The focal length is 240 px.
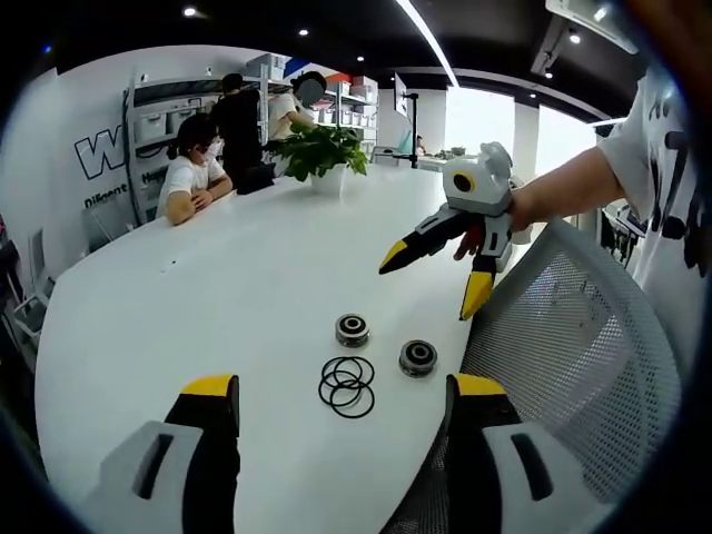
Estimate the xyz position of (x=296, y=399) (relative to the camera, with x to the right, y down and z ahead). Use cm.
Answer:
(-5.8, 13.0, 21.1)

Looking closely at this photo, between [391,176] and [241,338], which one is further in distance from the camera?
[391,176]

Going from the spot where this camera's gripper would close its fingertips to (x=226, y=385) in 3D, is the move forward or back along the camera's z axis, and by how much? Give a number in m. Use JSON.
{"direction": "back", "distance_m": 0.031}

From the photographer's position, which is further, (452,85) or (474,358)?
(452,85)

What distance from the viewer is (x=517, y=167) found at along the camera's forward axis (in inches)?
139.67

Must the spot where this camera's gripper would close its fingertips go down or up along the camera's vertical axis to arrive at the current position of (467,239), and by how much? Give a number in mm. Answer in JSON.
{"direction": "up", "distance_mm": 100}

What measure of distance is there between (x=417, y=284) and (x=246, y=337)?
0.279 m

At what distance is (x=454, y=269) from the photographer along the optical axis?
427 mm

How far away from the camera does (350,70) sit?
133.94 inches

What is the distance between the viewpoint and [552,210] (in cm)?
23.6

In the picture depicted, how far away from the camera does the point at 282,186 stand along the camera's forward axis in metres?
1.119

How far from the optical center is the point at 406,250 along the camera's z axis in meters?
0.274

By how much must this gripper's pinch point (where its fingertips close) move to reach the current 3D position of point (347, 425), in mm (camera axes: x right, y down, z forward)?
(-9, 86, 73)

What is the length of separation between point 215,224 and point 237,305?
1.561ft

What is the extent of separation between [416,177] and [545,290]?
133.6 centimetres

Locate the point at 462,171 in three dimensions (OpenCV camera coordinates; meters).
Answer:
(0.117, -0.108, 0.219)

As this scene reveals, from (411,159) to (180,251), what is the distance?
6.416 ft

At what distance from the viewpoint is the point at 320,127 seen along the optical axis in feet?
2.544

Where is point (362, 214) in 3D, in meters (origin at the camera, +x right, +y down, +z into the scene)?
(0.025, -0.175, 0.698)

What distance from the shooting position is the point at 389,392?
220mm

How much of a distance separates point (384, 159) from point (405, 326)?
7.344 feet

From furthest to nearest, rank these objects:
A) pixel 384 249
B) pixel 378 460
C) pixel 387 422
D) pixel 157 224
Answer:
pixel 157 224, pixel 384 249, pixel 387 422, pixel 378 460

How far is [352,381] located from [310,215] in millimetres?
563

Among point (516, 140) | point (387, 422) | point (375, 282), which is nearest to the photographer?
point (387, 422)

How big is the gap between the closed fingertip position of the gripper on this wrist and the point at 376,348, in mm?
162

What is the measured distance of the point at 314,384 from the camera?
0.229 meters

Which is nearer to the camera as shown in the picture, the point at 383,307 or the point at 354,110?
the point at 383,307
